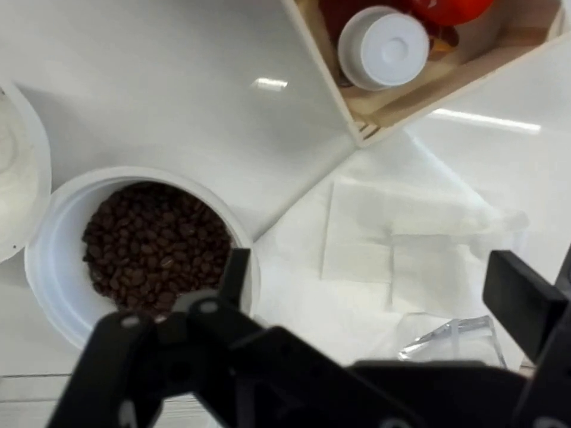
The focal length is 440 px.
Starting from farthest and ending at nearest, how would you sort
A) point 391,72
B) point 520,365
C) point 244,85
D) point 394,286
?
point 520,365 > point 394,286 > point 244,85 > point 391,72

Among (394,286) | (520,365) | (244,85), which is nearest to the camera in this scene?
(244,85)

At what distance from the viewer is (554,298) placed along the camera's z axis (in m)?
0.125

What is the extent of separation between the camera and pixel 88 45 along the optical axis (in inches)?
11.38

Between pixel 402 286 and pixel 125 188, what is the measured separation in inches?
8.50

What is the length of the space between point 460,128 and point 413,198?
0.060m

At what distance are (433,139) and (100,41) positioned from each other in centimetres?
23.7

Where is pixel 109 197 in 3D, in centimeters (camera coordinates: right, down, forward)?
(-12.6, -1.2, 31.4)

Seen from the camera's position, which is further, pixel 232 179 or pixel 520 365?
pixel 520 365

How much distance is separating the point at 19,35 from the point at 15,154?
3.19 inches

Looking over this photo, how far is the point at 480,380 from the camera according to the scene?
91 mm

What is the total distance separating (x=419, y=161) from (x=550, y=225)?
0.123 metres

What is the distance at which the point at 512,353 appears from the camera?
1.194 ft

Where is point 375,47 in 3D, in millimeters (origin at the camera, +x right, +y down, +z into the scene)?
(49, -92, 241)

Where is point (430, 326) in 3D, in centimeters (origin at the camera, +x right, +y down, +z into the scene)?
(11.5, 8.9, 34.5)

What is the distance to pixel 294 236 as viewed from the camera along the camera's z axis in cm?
32.1

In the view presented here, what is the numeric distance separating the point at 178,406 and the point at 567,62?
1.284 ft

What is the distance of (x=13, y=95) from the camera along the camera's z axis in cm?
26.7

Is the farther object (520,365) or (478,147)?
(520,365)

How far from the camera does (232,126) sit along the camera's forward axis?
0.306 meters

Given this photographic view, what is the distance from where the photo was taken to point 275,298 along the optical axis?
0.331 metres

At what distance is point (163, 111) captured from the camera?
0.303 meters

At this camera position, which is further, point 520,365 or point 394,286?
point 520,365
